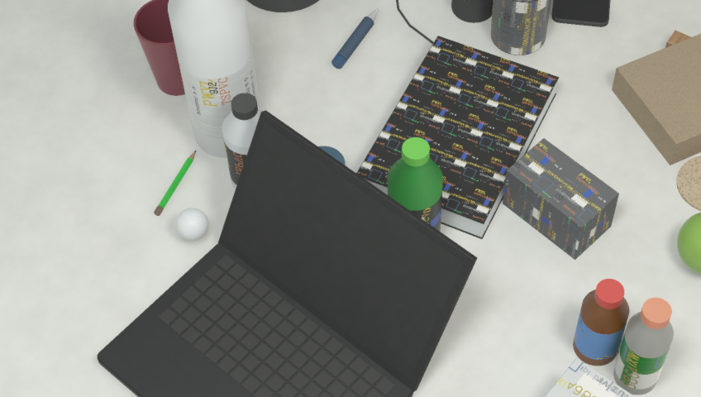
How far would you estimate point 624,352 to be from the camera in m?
1.40

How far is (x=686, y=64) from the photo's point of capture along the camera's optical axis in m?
1.65

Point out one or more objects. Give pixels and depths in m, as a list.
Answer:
- laptop (299, 289): 1.502 m
- box (560, 198): 1.510 m

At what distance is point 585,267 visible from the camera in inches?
60.59

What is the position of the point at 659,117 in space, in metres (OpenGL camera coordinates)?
(0.379, 0.099, -1.604)

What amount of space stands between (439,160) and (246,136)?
0.792 feet

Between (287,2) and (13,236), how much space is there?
1.581 feet

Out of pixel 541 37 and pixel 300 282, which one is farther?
pixel 541 37

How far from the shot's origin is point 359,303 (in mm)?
1454

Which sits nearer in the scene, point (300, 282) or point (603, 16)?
point (300, 282)

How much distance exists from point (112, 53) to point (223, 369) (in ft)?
1.68

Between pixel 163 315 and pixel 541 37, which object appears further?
pixel 541 37

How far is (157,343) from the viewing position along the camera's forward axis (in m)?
1.48

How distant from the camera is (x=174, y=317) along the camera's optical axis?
1502mm

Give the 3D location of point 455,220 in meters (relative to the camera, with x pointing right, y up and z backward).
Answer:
(0.125, -0.026, -1.564)

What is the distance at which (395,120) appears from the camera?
5.344 feet

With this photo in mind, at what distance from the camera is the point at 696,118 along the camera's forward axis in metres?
1.60

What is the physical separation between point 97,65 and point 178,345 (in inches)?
17.74
